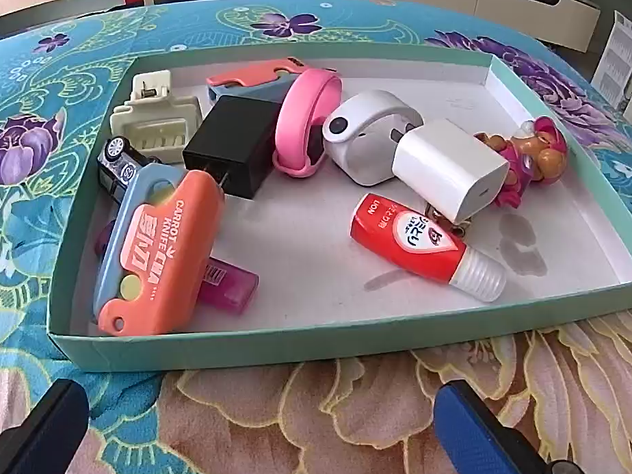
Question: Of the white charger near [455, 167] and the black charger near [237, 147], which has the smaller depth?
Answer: the white charger

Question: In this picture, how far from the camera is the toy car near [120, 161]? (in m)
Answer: about 0.192 m

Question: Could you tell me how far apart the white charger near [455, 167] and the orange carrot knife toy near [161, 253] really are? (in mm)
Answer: about 127 mm

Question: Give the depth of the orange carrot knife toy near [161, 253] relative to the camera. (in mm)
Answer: about 151 mm

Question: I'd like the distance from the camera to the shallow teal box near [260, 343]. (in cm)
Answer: about 14.4 cm

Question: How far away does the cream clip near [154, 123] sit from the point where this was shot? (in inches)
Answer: about 8.7 in

